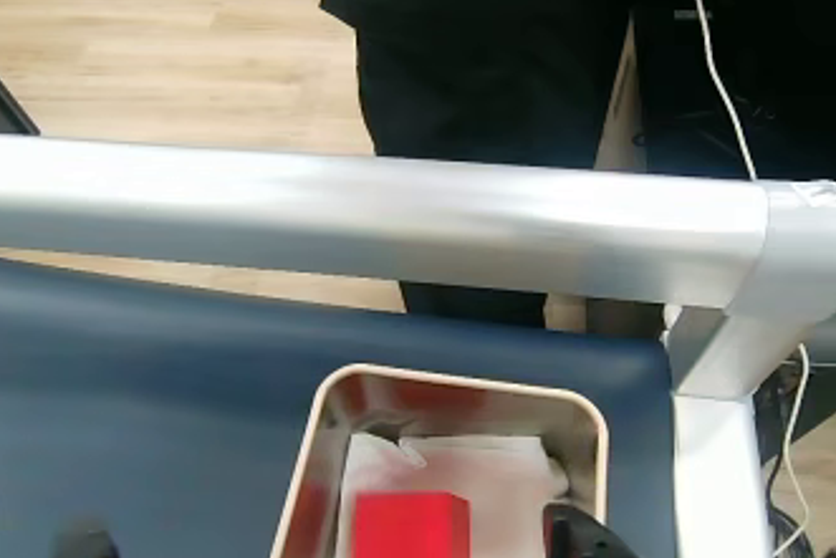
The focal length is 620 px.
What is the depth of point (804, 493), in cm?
95.8
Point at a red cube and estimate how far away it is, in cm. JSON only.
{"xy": [410, 536], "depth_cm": 16.6}
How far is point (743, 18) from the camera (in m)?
0.58
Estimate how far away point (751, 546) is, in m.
0.22
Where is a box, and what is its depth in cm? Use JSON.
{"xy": [382, 402], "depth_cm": 17.7}
